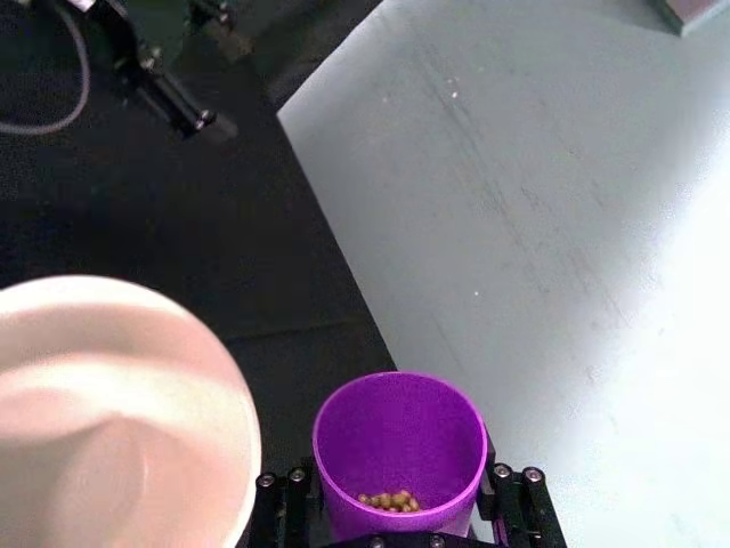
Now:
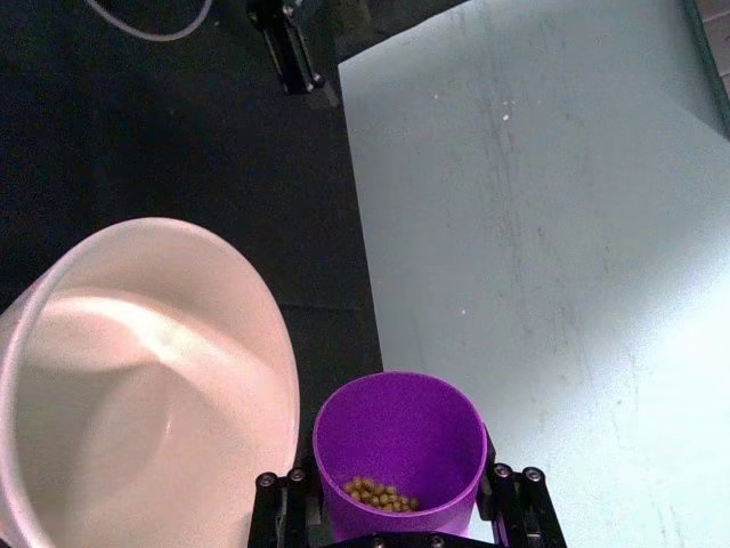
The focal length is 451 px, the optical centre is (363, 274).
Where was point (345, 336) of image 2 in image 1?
[342, 348]
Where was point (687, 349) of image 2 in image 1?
[712, 256]
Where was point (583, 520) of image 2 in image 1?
[668, 465]
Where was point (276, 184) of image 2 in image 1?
[227, 225]
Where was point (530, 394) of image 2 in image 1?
[569, 352]
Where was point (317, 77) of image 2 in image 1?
[205, 113]
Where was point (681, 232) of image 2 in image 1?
[662, 141]
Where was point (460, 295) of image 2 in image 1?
[468, 277]
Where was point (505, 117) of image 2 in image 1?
[454, 94]
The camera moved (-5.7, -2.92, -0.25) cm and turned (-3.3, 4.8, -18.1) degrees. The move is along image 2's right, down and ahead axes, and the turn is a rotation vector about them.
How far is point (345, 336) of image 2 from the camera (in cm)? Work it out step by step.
In image 1: (342, 348)
Lens distortion: small
With the camera's turn undone = (342, 348) rotated by (3.3, -4.8, 18.1) degrees = (287, 306)
Shift in x = 287 - 345 = -58 px
Pixels from centre = 287 - 363 = -76 px
Depth = (focal length * move right - pixels from centre * move ahead) / shift = (451 * (-5.7) - (-76) * (-0.25)) / (-58) = (-2570.7 - 19) / (-58) = -2589.7 / (-58) = 44.6 cm
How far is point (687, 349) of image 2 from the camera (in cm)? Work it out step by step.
In image 1: (712, 256)
Lens distortion: small
With the camera's turn undone = (712, 256) rotated by (3.3, -4.8, 18.1) degrees = (648, 329)
Shift in x = 648 - 687 = -39 px
Pixels from centre = 648 - 363 = 285 px
Depth = (focal length * move right - pixels from centre * move ahead) / shift = (451 * (-5.7) - 285 * (-0.25)) / (-39) = (-2570.7 - (-71.25)) / (-39) = -2499.45 / (-39) = 64.1 cm
